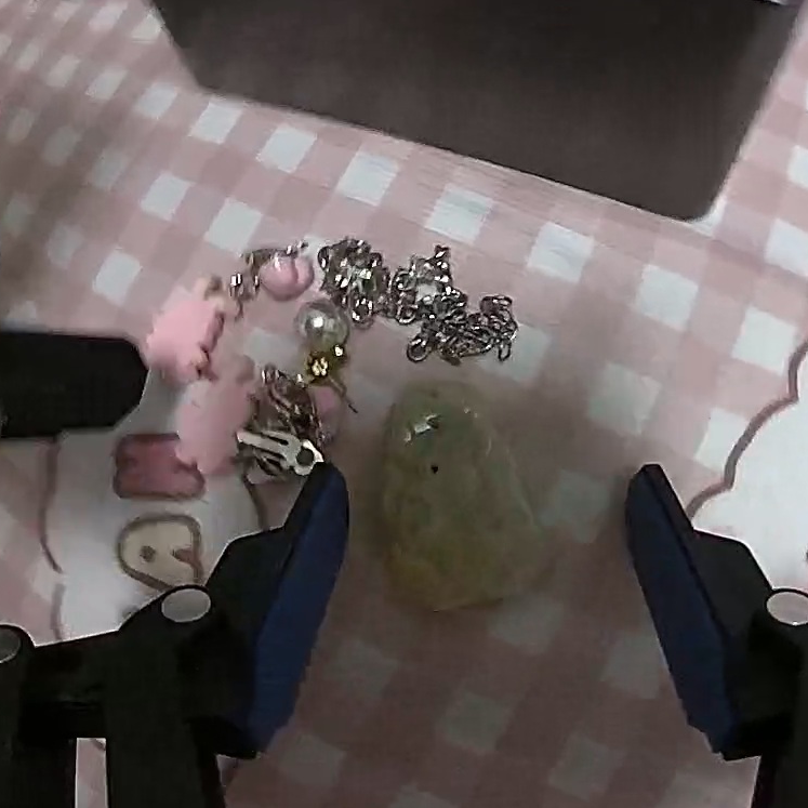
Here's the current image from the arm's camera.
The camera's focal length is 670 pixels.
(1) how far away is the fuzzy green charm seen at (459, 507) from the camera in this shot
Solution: 12.3 cm
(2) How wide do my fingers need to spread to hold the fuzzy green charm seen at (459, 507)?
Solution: 3.3 cm
